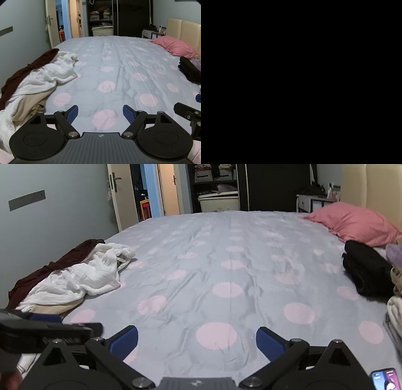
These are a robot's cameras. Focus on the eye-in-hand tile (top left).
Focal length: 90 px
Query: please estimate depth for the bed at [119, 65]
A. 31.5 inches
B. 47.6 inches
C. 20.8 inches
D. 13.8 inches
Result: C. 20.8 inches
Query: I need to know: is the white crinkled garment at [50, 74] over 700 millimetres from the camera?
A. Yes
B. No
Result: B. No
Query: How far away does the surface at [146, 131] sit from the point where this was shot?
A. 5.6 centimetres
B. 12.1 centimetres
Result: A. 5.6 centimetres
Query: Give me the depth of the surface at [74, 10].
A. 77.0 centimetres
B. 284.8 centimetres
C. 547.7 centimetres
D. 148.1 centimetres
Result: B. 284.8 centimetres
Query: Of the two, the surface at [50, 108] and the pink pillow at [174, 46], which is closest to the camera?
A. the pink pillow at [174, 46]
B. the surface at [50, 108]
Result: B. the surface at [50, 108]
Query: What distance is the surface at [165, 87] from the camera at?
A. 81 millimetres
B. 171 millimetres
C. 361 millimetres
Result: C. 361 millimetres
